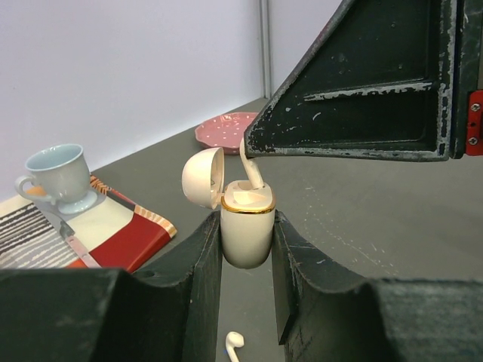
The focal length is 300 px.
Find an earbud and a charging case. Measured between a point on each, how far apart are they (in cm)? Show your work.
Earbud: at (234, 341), depth ≈ 28.6 cm
Charging case: at (247, 207), depth ≈ 11.5 cm
Offset in the image plane ≈ 14.7 cm
Depth offset = 28.6 - 11.5 = 17.1 cm
Distance = sqrt(offset in the image plane^2 + depth offset^2) = sqrt(14.7^2 + 17.1^2) = 22.5 cm
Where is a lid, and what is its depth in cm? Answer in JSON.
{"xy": [204, 171], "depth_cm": 11.3}
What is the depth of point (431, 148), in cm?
9.7
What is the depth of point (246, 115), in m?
0.759
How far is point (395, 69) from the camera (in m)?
0.103
